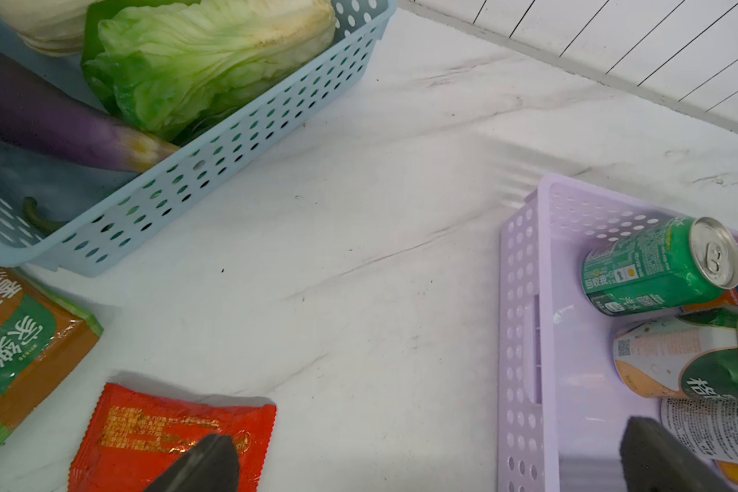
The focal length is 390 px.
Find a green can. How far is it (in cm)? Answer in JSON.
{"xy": [672, 265], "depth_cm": 29.1}
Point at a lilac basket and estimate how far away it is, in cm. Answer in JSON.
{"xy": [539, 344], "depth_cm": 26.4}
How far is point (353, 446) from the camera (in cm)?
27.4
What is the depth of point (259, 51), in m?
0.254
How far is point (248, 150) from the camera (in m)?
0.288
